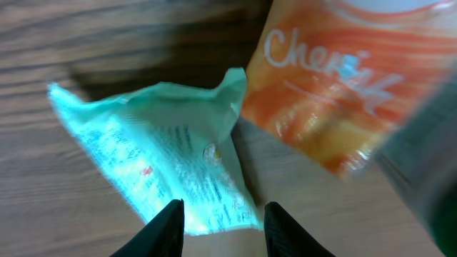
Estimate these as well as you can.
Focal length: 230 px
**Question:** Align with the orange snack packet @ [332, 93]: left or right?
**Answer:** right

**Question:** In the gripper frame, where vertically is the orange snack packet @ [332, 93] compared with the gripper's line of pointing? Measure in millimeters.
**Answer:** up: 50 millimetres

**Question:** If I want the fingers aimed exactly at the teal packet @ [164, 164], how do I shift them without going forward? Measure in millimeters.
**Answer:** left: 29 millimetres and up: 11 millimetres

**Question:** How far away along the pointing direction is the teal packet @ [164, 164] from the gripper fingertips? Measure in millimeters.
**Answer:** 19 millimetres

